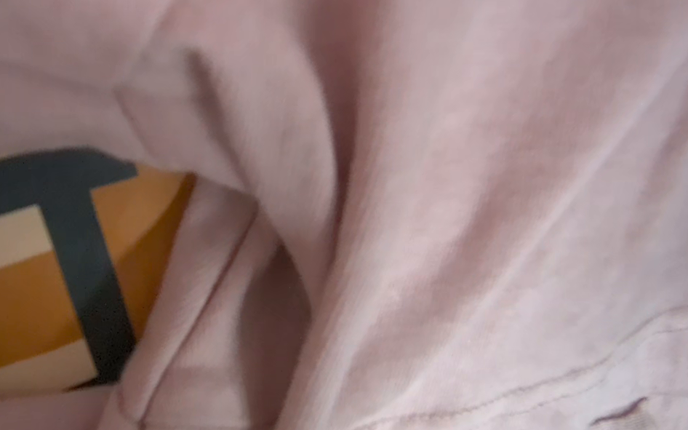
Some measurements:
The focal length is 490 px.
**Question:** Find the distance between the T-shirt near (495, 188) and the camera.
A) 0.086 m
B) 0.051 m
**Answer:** A)

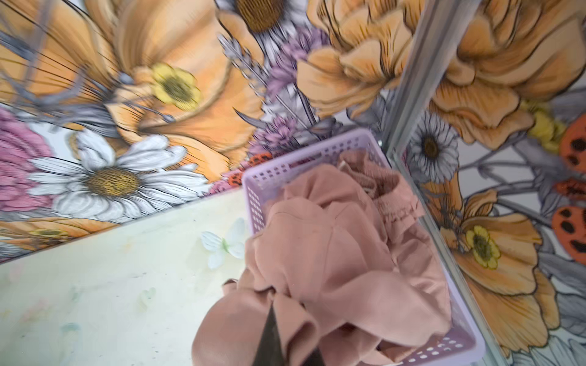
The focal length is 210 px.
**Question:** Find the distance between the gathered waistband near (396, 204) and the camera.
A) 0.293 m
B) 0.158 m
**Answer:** A)

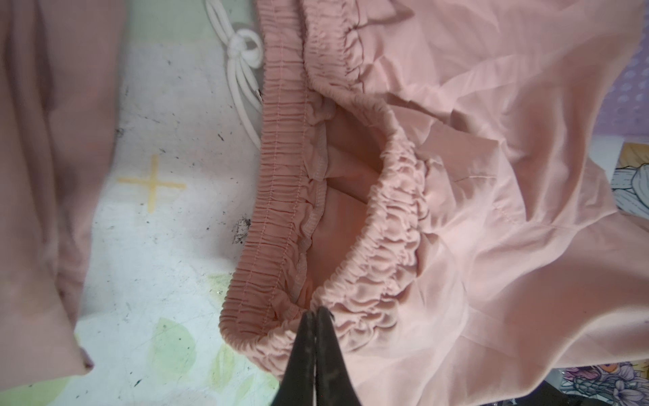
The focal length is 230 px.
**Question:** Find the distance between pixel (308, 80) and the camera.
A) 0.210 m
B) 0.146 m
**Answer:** B)

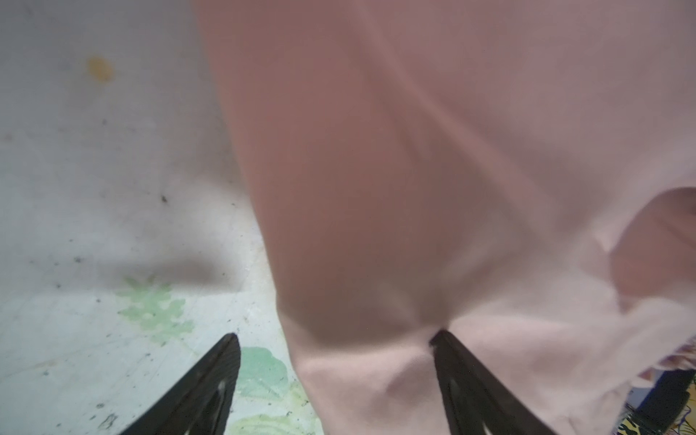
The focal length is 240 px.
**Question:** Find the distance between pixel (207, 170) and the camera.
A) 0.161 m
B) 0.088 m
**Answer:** B)

